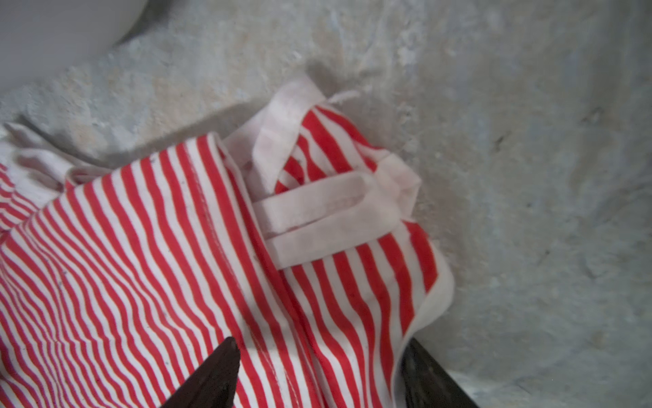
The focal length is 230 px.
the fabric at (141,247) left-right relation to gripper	Left
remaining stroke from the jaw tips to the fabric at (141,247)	21 millimetres
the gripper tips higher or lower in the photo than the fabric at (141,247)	Lower
